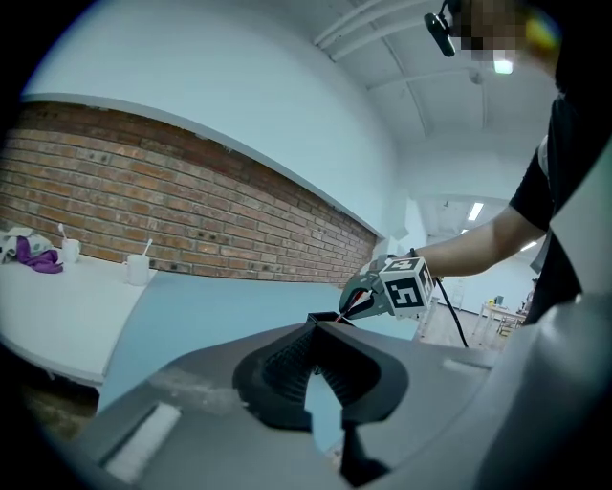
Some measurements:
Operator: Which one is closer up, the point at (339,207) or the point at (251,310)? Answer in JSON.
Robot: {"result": "point at (251,310)"}
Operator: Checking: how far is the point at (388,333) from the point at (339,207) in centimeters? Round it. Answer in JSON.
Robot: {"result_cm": 88}
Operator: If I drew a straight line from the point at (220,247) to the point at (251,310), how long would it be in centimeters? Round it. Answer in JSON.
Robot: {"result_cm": 38}
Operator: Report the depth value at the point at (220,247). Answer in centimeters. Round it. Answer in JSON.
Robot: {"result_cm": 66}
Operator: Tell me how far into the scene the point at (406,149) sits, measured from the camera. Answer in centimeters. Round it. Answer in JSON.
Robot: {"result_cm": 162}
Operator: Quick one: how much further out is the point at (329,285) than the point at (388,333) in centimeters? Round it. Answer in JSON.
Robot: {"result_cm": 64}
